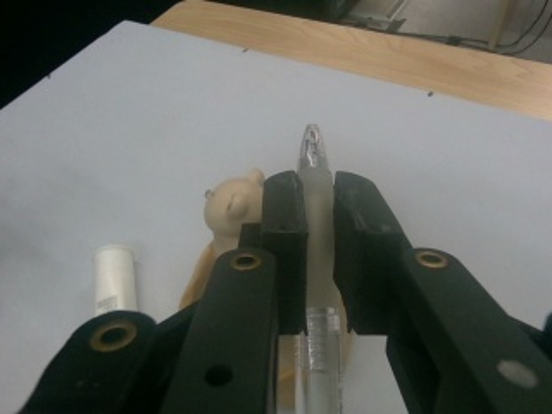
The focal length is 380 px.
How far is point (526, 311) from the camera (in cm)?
20.7
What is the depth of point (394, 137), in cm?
29.7
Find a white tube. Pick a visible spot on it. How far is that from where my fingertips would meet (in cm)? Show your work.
Where the fingertips would meet: pixel (318, 228), depth ≈ 11.2 cm
White tube: pixel (116, 297), depth ≈ 22.5 cm
Forward = object depth - fingertip depth = 22.5 - 11.2 = 11.3 cm
Right of the fingertips ≈ -11.3 cm
Down from the fingertips ≈ 4.8 cm
Total distance = sqrt(forward^2 + right^2 + down^2) = sqrt(11.3^2 + (-11.3)^2 + 4.8^2) = 16.7 cm
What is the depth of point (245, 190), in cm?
15.3
